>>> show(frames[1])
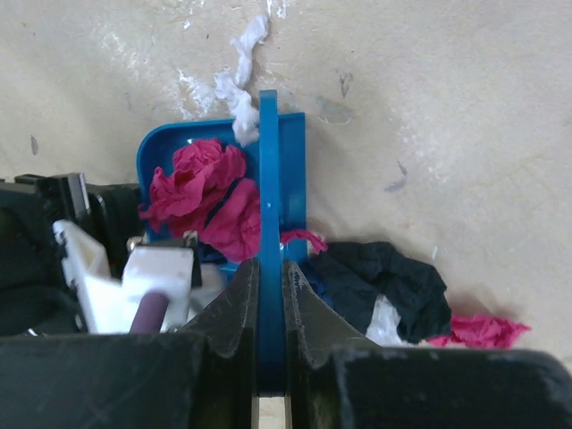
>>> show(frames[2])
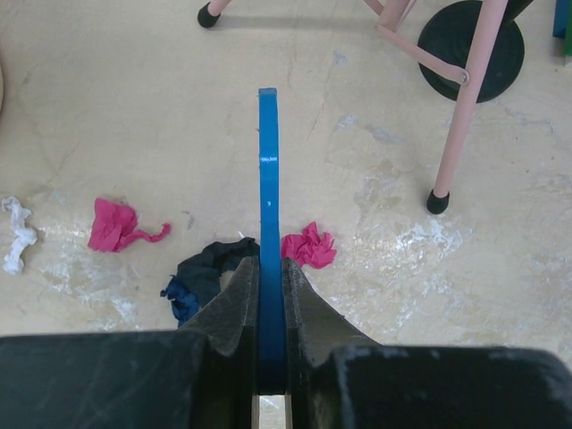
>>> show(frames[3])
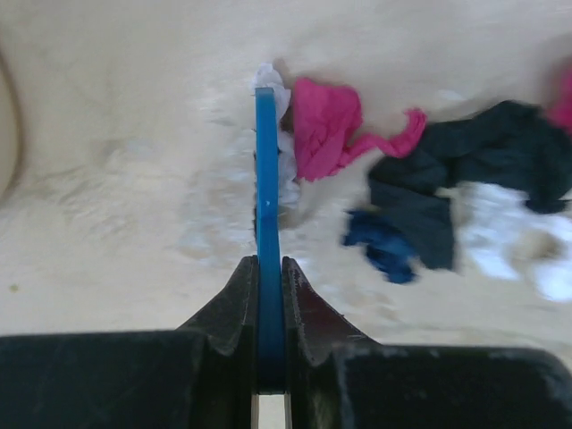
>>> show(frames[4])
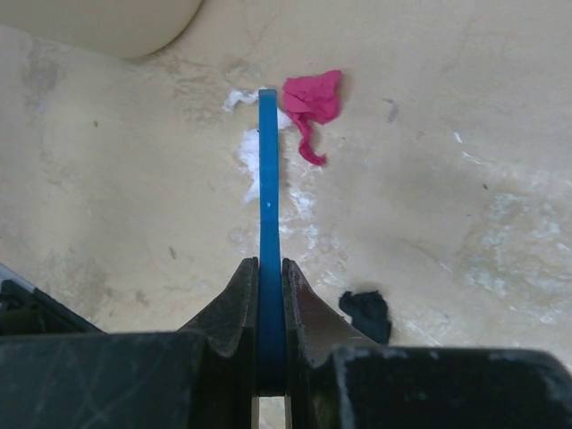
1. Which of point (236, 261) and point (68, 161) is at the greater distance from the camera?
Point (68, 161)
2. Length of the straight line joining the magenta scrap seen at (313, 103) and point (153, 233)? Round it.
Approx. 0.24 metres
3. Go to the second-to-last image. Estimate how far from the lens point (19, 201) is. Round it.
Approx. 0.31 metres
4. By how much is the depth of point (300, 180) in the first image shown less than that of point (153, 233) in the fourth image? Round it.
0.20 metres
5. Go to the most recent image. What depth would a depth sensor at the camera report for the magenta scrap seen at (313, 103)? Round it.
Approx. 0.33 metres
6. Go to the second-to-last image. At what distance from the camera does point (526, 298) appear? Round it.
Approx. 0.23 metres
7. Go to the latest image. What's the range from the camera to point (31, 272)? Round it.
Approx. 0.56 metres
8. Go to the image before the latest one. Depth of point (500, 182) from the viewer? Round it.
Approx. 0.19 metres
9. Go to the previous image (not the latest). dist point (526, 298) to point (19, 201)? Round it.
Approx. 0.38 metres
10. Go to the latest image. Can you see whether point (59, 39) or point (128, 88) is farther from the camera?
Point (128, 88)
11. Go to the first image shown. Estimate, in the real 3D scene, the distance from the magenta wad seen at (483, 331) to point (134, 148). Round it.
Approx. 0.27 metres
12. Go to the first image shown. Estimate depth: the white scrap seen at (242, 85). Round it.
Approx. 0.25 metres
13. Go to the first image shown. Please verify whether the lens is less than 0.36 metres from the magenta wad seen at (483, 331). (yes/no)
Yes
